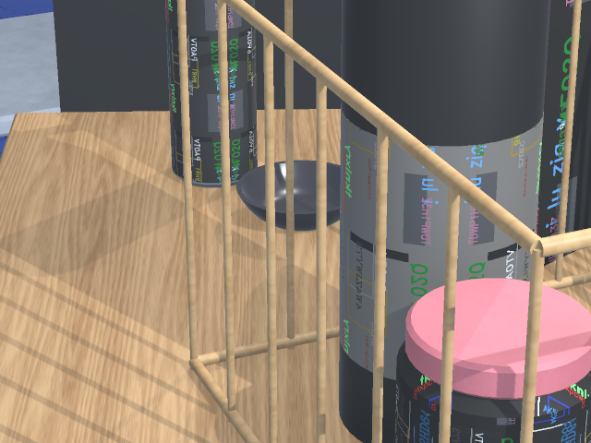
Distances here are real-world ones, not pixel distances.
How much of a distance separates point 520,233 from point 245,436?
1.015ft

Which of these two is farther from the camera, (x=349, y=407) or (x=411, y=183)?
(x=349, y=407)

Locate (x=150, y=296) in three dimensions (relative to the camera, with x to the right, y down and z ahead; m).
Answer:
(-0.078, 0.040, 0.906)

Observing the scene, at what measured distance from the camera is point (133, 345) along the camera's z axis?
85.9 cm

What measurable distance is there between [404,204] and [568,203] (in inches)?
9.56

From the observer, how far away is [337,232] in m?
0.976

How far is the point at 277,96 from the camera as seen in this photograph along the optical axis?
1485mm

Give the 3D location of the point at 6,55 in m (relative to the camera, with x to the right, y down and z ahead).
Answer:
(-0.444, -0.254, 2.591)

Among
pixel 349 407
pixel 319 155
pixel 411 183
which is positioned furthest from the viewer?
pixel 349 407

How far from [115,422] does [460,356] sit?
209 millimetres

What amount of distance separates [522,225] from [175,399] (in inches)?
13.82

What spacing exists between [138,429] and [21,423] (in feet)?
0.184

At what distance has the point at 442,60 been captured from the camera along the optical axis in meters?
0.680

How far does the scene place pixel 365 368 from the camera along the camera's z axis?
0.760 meters

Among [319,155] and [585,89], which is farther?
[585,89]

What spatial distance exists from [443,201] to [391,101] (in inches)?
1.91

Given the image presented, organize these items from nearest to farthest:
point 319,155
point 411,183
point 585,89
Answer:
1. point 319,155
2. point 411,183
3. point 585,89

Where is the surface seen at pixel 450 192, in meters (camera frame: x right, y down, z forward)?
(0.049, -0.009, 0.532)

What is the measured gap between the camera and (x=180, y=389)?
82.0cm

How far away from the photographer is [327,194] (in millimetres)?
1007

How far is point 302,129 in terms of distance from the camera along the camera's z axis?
1.114 metres

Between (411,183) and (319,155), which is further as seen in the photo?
(411,183)

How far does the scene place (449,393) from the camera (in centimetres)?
56.3
